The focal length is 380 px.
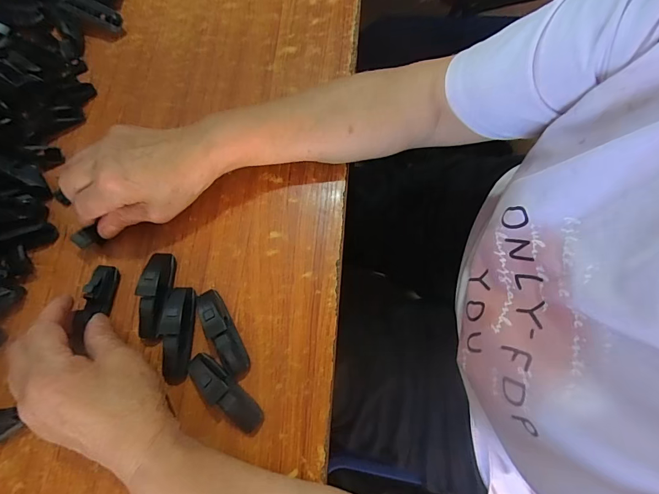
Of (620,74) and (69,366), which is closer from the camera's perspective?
(620,74)

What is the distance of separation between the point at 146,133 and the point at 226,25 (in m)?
0.189

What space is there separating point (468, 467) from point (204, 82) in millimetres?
485

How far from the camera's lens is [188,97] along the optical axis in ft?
1.306

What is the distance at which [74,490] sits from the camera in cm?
29.5

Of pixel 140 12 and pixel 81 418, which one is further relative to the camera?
pixel 140 12

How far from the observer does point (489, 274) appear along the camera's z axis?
0.324m

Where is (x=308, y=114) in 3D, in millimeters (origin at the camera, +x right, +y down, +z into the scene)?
(-18, -115, 327)

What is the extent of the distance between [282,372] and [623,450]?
0.224 m

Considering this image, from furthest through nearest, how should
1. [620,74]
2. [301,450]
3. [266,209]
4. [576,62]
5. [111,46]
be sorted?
[111,46]
[266,209]
[301,450]
[576,62]
[620,74]

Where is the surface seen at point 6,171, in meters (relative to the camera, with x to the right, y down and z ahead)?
(-0.307, -0.072, 0.357)

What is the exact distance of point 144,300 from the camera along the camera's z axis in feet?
1.025

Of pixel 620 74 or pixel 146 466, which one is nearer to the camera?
pixel 620 74

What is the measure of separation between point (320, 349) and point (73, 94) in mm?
368

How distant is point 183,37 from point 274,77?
4.78 inches

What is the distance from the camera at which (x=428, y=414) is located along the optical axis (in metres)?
0.382

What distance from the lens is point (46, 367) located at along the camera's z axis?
0.246 metres

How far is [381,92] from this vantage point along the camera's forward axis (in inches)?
12.99

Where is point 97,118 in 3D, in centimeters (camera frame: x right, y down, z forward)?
(-24.5, -13.5, 39.6)

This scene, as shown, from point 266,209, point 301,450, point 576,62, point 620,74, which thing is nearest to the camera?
point 620,74

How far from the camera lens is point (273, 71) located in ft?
1.321

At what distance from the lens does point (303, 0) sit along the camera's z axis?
17.15 inches

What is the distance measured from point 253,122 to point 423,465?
37.9 cm
